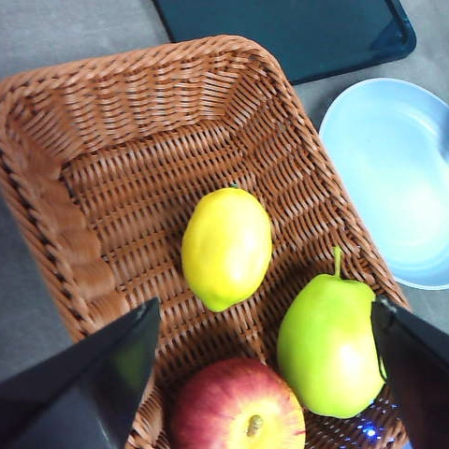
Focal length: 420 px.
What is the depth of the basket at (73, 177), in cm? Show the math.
Physical span ~ 19.7 cm
Edge pixels: (47, 283), (320, 143)
Apparent span = sqrt((320 - 47)**2 + (283 - 143)**2) = 307 px
Depth = focal length * physical span / apparent span = 420 * 19.7 / 307 = 27.0 cm
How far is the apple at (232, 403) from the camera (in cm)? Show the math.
Physical span ~ 6.9 cm
Edge pixels: (176, 403), (298, 403)
Apparent span = 298 - 176 = 122 px
Depth = focal length * physical span / apparent span = 420 * 6.9 / 122 = 23.8 cm
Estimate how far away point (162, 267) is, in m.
0.292
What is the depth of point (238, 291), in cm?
25.5
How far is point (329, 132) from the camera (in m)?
0.387
